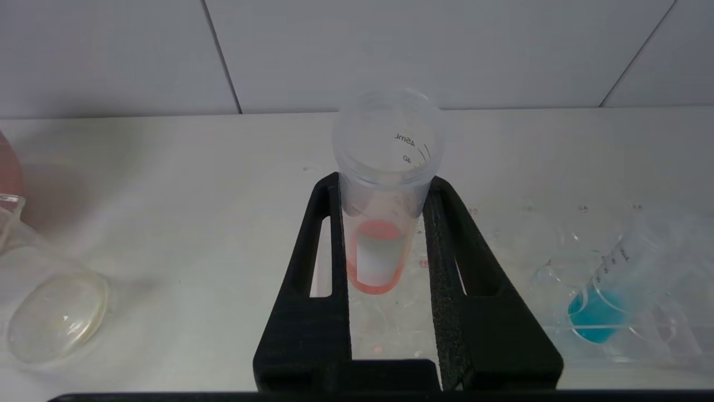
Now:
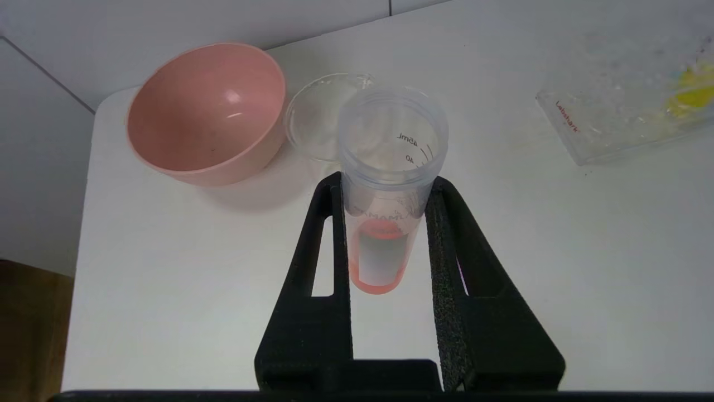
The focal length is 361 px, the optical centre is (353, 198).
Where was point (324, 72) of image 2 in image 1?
[130, 160]
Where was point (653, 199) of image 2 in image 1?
out of view
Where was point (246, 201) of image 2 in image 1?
out of view
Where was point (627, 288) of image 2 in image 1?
out of view
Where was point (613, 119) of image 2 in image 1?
[400, 319]
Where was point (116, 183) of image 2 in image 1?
out of view
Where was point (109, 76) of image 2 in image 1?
out of view
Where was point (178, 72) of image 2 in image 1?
out of view
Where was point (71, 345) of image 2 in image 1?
out of view
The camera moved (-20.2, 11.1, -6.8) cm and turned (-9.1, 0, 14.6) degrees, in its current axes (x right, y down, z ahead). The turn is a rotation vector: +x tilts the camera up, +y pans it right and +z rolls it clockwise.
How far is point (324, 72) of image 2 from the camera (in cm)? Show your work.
In image 1: (130, 160)
Lens distortion: small
With the camera's turn undone = (130, 160) rotated by (9.1, 0, -14.6) degrees = (116, 161)
Parallax in x = 116 - 324 = -208 px
Pixels from centre = 116 - 353 = -237 px
Depth = (focal length * move right - pixels from centre * move ahead) / parallax = (361 * (-20.2) - (-237) * (-6.8)) / (-208) = (-7292.2 - 1611.6) / (-208) = -8903.8 / (-208) = 42.8 cm
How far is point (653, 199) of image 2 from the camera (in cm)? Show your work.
In image 1: out of view, so can't triangulate
Estimated depth ≈ 31.3 cm
